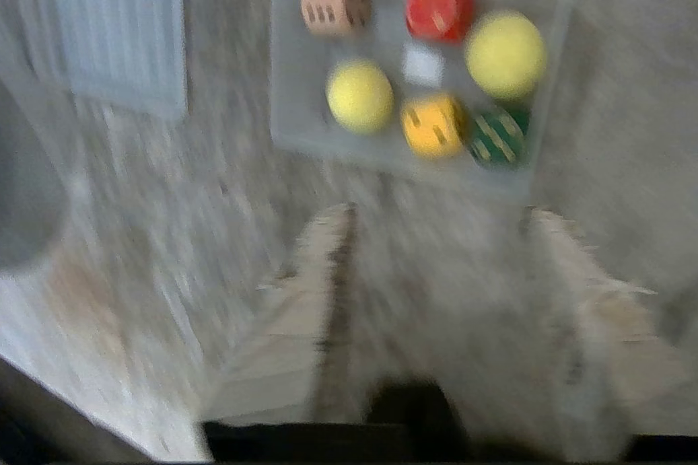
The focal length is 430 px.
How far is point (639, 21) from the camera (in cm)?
37.7
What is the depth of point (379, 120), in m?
0.45
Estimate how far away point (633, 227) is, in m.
0.42
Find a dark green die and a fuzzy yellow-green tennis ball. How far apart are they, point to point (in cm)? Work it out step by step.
Dark green die: at (500, 125), depth: about 40.1 cm
Fuzzy yellow-green tennis ball: at (506, 51), depth: about 37.6 cm
Offset in the image plane: about 5.8 cm
Depth offset = 40.1 - 37.6 = 2.5 cm
Distance = sqrt(offset in the image plane^2 + depth offset^2) = sqrt(5.8^2 + 2.5^2) = 6.3 cm
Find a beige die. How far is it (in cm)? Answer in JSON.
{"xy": [327, 24], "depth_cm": 44.5}
